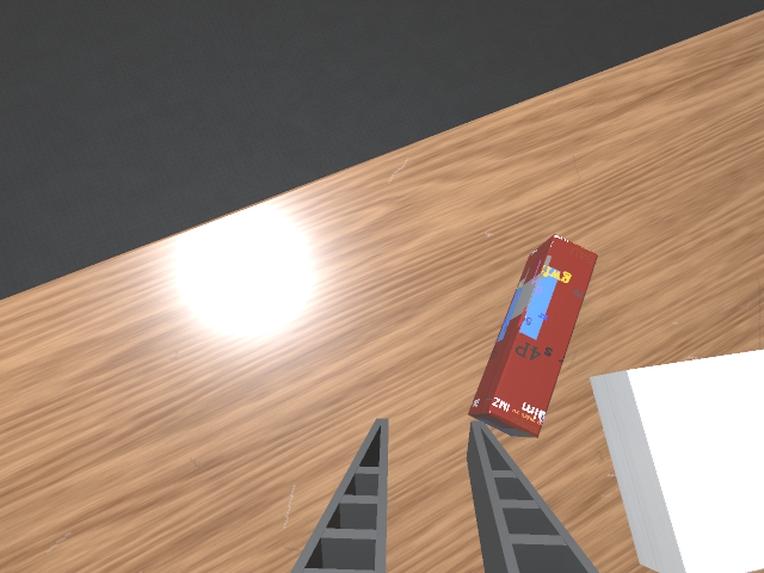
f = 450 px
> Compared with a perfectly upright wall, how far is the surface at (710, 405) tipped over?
approx. 90°
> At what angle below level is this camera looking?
approx. 72°
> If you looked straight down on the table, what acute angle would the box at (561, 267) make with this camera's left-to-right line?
approx. 65°
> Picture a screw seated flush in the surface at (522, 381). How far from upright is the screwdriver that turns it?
approx. 0°
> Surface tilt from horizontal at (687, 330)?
approx. 0°
